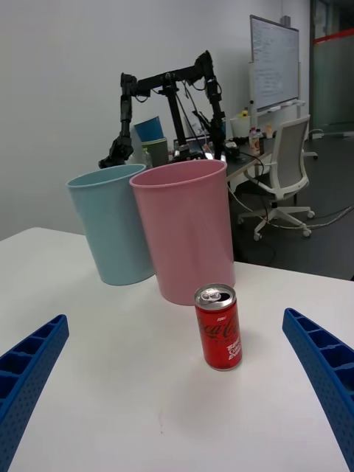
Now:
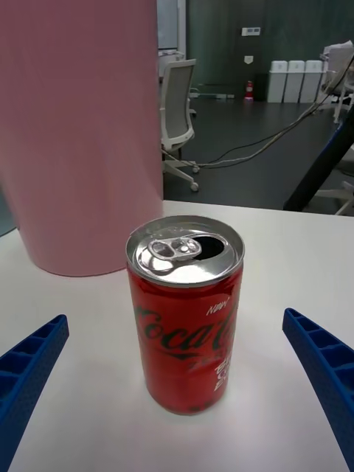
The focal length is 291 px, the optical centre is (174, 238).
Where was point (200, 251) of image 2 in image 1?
[219, 298]
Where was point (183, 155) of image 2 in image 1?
[298, 200]
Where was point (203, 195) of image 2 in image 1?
[315, 241]
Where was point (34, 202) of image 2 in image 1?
[165, 267]
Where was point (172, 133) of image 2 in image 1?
[285, 183]
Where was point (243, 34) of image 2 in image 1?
out of view
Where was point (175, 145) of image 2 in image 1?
[287, 194]
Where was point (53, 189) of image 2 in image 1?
[173, 262]
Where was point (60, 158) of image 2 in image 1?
[177, 250]
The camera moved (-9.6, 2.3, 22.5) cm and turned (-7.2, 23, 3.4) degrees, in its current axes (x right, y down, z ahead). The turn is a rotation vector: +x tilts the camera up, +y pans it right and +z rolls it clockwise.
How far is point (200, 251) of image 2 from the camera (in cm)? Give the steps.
In image 1: (219, 298)
Lens distortion: small
Corrected for the turn = (219, 298) rotated by (7.2, -23, -3.4) degrees = (103, 262)
Disparity in x = 103 − 200 = -97 px
Pixels from centre = 103 − 174 = -71 px
Depth = (focal length × move right − pixels from centre × move ahead) ÷ disparity = (291 × (-9.6) − (-71) × 22.5) ÷ (-97) = (-2793.6 − (-1597.5)) ÷ (-97) = -1196.1 ÷ (-97) = 12.3 cm
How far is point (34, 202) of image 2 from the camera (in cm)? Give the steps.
In image 1: (165, 267)
Lens distortion: small
Corrected for the turn = (165, 267) rotated by (7.2, -23, -3.4) degrees = (41, 235)
Disparity in y = 235 − 202 = 33 px
Pixels from centre = 235 − 238 = -3 px
Depth = (focal length × move down − pixels from centre × move ahead) ÷ disparity = (291 × 2.3 − (-3) × 22.5) ÷ 33 = (669.3 − (-67.5)) ÷ 33 = 736.8 ÷ 33 = 22.3 cm
